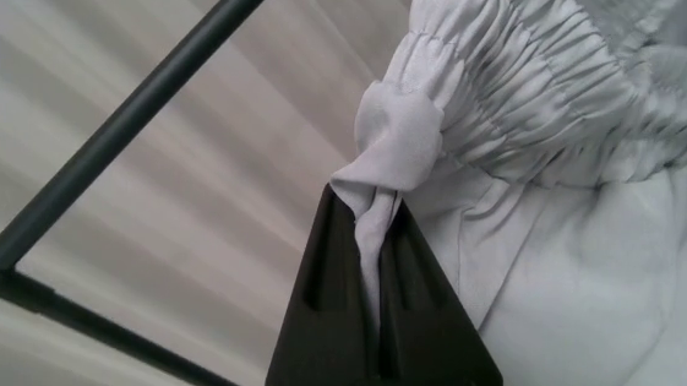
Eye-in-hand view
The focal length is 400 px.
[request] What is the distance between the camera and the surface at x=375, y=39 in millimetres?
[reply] 1072 millimetres
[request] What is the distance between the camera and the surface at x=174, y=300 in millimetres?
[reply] 1019 millimetres
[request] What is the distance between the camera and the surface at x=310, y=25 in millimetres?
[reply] 981 millimetres
